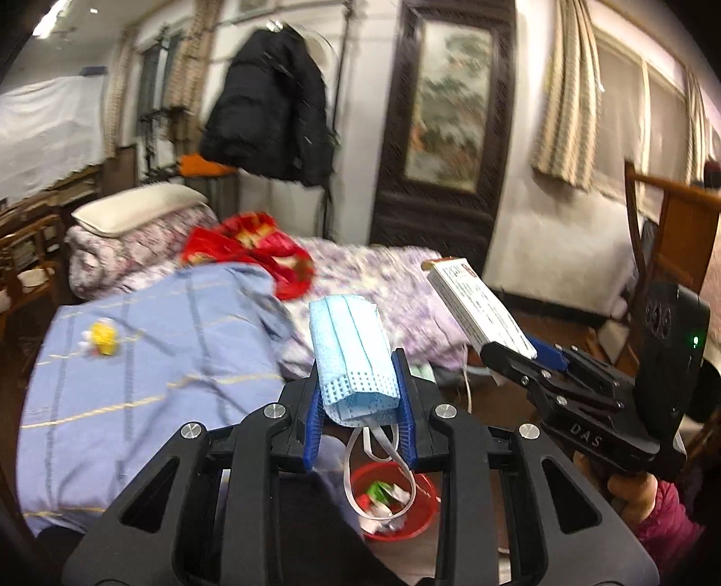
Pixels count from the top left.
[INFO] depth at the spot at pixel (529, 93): 102.6 cm
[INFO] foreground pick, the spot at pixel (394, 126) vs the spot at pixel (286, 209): the spot at pixel (394, 126)
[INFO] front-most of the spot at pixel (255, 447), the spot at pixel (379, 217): the spot at pixel (255, 447)
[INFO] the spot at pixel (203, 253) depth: 103.6 cm
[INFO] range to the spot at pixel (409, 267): 103.3 cm
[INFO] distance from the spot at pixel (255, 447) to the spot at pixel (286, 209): 165.3 cm
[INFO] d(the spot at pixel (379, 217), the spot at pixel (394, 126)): 44.9 cm
